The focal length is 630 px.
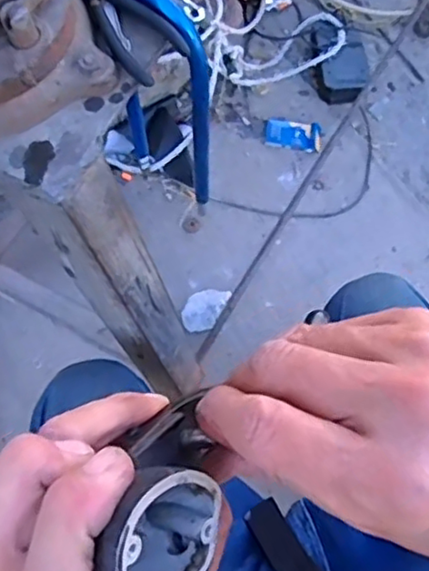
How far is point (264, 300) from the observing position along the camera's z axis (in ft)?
3.754

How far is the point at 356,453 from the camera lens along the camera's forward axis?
0.201 metres

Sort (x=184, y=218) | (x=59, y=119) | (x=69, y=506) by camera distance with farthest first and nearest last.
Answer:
(x=184, y=218)
(x=59, y=119)
(x=69, y=506)

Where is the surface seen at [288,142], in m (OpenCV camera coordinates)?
(0.143, -0.276, 1.205)

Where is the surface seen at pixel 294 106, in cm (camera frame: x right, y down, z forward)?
(15.9, -35.8, 123.7)

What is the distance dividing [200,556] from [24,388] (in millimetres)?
934

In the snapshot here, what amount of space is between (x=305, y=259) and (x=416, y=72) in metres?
0.468

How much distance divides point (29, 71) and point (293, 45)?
923 millimetres

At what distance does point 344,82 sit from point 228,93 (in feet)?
0.741

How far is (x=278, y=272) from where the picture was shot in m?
1.145

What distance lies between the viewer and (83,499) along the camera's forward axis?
0.195 metres

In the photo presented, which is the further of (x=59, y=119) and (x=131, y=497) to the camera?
(x=59, y=119)

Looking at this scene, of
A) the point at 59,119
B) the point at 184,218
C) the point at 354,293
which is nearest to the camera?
the point at 59,119

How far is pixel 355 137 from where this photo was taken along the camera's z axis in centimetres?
121.5

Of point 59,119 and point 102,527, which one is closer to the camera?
point 102,527

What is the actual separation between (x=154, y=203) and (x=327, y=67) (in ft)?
1.410

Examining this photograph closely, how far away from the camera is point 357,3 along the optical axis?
1293mm

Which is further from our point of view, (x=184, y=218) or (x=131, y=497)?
(x=184, y=218)

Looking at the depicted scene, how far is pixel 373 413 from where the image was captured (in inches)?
8.12

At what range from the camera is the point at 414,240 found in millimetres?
1178

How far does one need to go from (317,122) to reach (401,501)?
111.1 centimetres

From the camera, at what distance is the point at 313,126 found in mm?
1208

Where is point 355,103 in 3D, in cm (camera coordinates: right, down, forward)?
(27.0, -34.9, 118.4)
